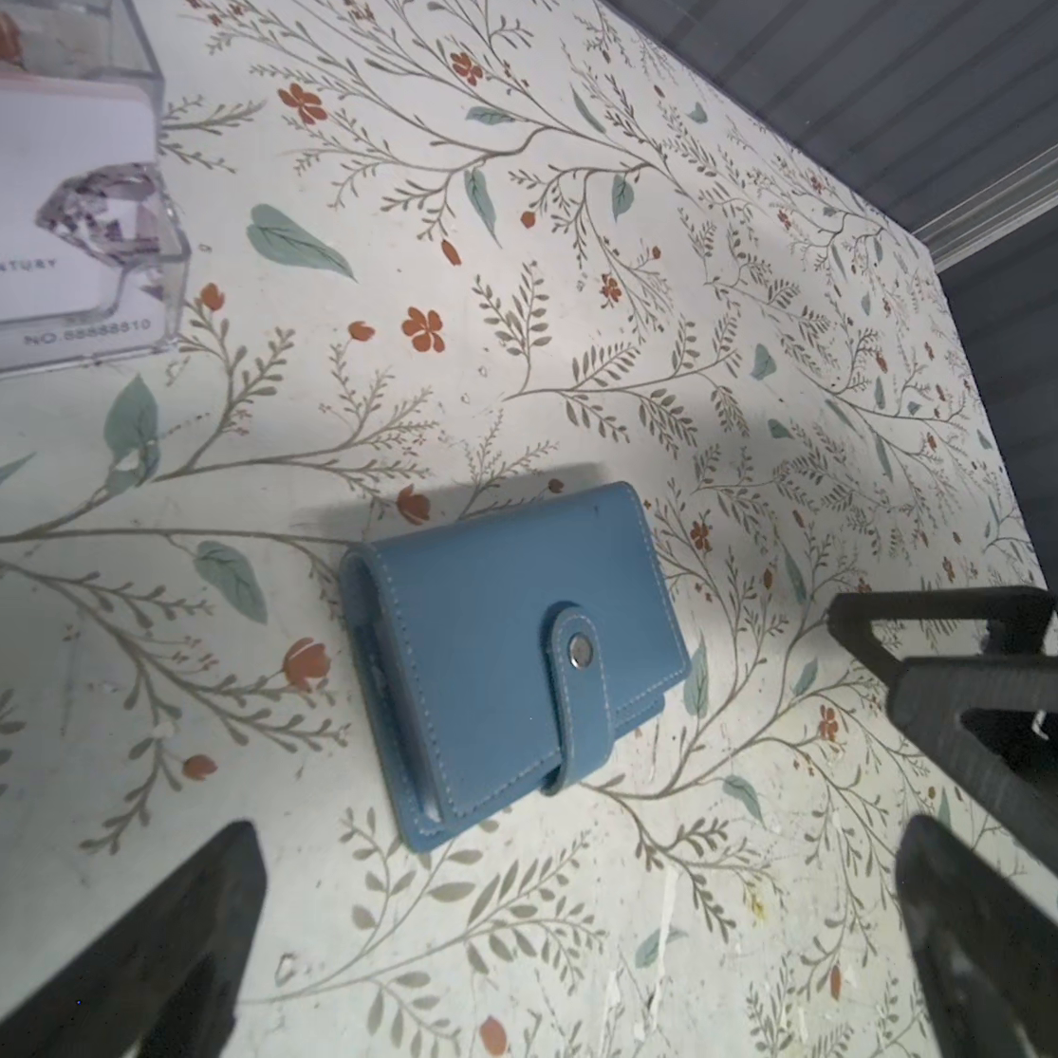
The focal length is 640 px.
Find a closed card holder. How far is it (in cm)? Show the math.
Pixel: (517, 670)
Edges: (485, 515), (556, 790)
Apparent size = √((556 − 485)² + (790 − 515)²) = 284 px
Actual size ≈ 7.7 cm
Distance = focal length × actual size ÷ apparent size = 640 × 7.7 ÷ 284 = 17.4 cm
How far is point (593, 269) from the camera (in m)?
0.29
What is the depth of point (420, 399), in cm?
21.1
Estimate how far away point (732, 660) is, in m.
0.27
